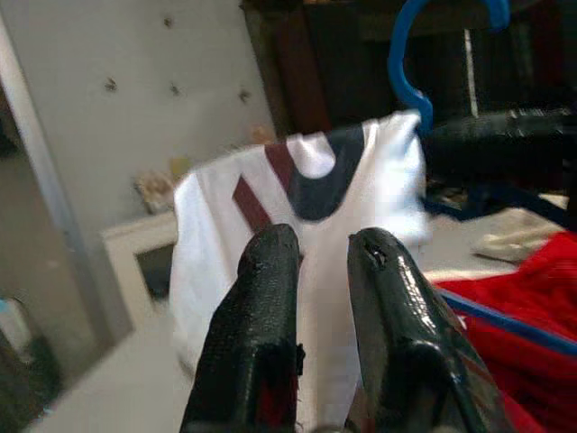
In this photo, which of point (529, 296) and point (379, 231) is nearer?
point (379, 231)

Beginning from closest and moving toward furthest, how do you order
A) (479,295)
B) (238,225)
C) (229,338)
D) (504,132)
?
(229,338)
(504,132)
(238,225)
(479,295)

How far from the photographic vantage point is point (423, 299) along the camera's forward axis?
0.216ft

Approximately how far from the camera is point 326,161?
0.671 ft

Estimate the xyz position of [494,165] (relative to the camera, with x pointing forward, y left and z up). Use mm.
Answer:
(159, -89, 22)

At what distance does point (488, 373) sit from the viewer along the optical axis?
0.062 meters

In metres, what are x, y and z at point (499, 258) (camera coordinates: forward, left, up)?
(0.598, -0.342, -0.069)

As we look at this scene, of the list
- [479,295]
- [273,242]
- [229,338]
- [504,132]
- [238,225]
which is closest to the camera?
[229,338]

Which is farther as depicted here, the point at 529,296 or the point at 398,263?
the point at 529,296

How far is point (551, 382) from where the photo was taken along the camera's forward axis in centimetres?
21.8

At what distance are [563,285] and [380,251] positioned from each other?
31.6 cm

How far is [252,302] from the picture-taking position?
6.5 cm

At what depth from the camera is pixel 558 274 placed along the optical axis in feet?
1.023

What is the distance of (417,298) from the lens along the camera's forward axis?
66 millimetres

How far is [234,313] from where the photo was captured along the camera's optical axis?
6.5 cm

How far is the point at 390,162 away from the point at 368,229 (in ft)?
0.270

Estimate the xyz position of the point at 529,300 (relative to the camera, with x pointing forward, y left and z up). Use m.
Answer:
(0.313, -0.206, -0.073)

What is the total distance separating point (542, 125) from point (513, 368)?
0.165m

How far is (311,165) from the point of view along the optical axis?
0.213 m

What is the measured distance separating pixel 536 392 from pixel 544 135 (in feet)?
0.547

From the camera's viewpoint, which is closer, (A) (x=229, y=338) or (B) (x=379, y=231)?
(A) (x=229, y=338)

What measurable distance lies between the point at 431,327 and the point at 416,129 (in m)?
0.127

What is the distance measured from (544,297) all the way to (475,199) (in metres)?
0.211
